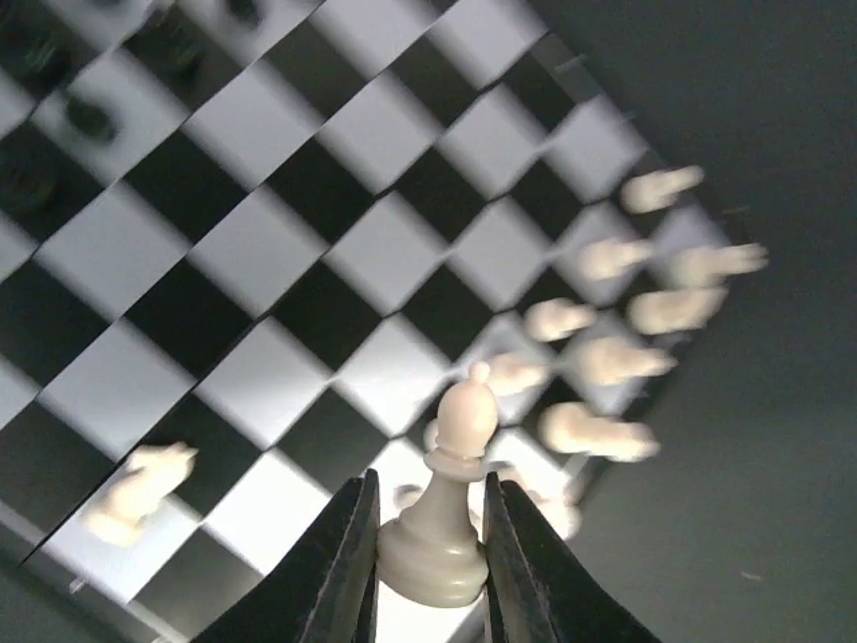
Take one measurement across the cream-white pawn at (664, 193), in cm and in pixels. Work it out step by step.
True size ≈ 1.6 cm
Endpoints: (659, 170), (667, 207)
Size in pixels = sqrt((667 - 659)^2 + (207 - 170)^2) = 38 px
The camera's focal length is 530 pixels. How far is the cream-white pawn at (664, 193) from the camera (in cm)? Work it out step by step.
Depth = focal length * true size / size in pixels = 530 * 1.6 / 38 = 22.3 cm
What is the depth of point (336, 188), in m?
0.189
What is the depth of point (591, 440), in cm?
18.4
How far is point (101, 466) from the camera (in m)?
0.165
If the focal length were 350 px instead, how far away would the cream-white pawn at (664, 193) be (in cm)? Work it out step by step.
Depth = focal length * true size / size in pixels = 350 * 1.6 / 38 = 14.7 cm
